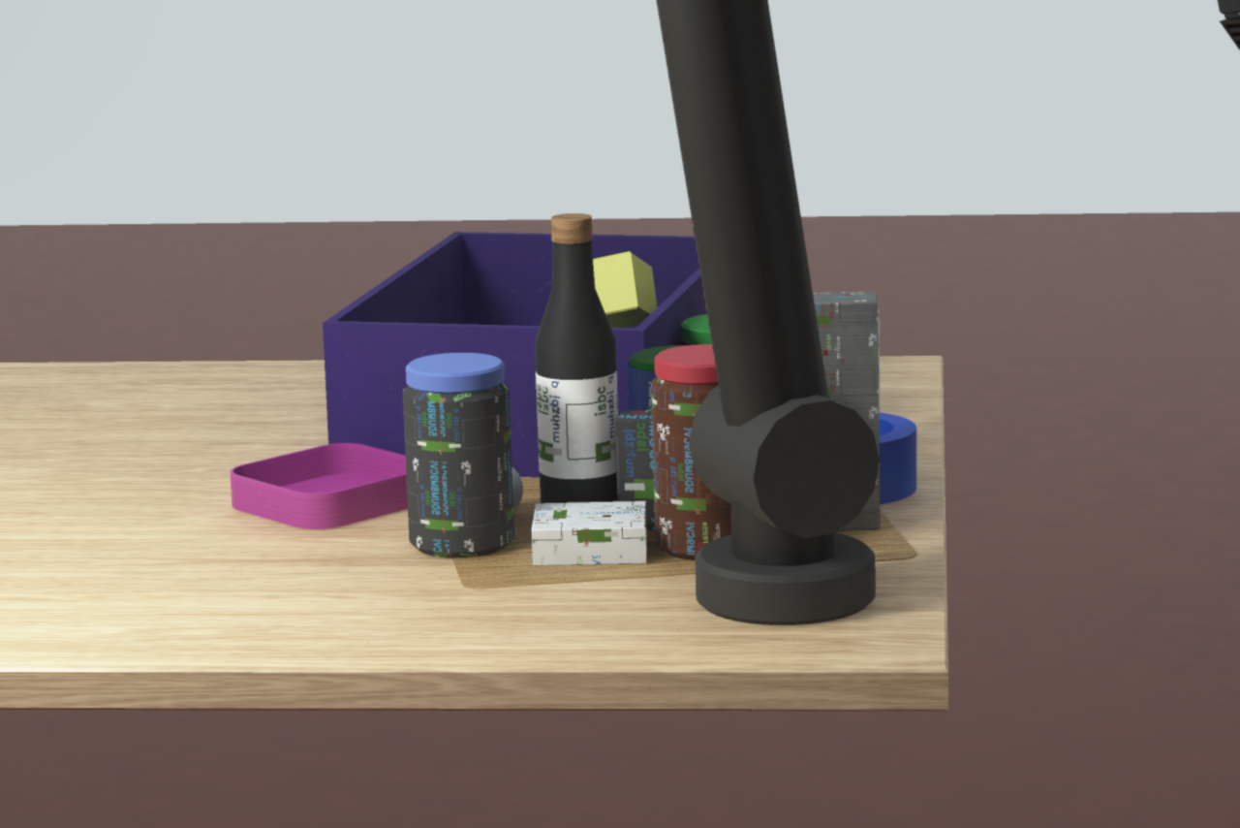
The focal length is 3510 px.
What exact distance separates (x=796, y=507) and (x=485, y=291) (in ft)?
2.71

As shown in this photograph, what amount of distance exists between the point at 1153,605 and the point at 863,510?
2060 millimetres

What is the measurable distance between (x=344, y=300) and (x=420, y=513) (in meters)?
4.08

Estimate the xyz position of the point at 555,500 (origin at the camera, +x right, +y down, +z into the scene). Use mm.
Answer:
(-48, 64, 2603)

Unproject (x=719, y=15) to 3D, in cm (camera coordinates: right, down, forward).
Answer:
(6.4, -25.7, 227.0)

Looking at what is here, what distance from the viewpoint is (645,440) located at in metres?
2.58

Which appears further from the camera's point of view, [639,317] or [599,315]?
[639,317]

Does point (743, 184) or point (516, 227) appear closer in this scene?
point (743, 184)

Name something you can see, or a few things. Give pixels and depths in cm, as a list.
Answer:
- tray (322,486): 273.7 cm
- bottle (575,376): 257.4 cm

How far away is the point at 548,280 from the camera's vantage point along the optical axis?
122.38 inches

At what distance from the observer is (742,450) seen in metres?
2.35

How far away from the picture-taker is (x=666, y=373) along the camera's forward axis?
2493 mm

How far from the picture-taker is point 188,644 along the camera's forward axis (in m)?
2.36

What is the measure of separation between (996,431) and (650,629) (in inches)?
124.71

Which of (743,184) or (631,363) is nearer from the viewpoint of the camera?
(743,184)

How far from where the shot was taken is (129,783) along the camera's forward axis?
4.00 m

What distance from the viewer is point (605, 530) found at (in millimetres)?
2508

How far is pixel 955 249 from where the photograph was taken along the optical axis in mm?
6898
